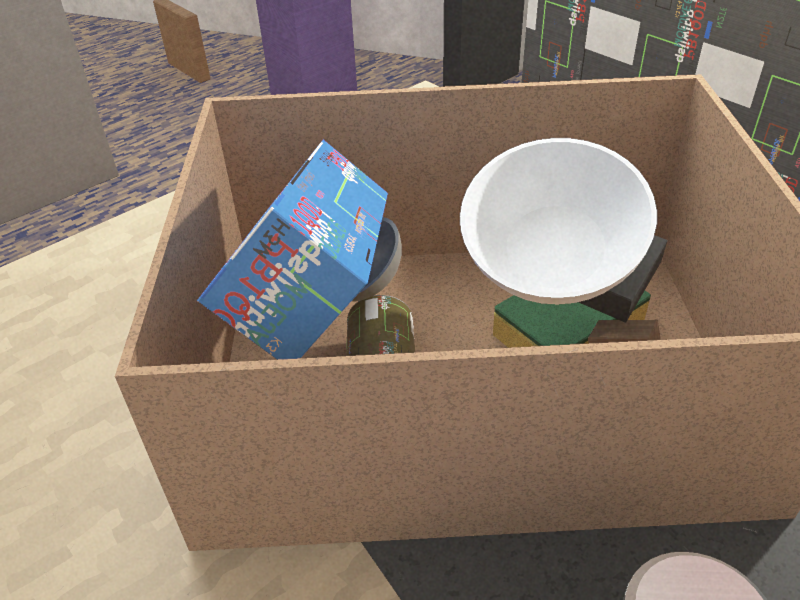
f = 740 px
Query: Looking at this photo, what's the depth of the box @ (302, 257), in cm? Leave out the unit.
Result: 39.6
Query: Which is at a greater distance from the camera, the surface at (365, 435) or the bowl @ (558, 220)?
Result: bowl @ (558, 220)
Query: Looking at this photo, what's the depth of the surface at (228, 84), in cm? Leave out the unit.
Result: 296.8
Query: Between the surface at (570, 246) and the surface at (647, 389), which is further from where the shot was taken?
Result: surface at (570, 246)
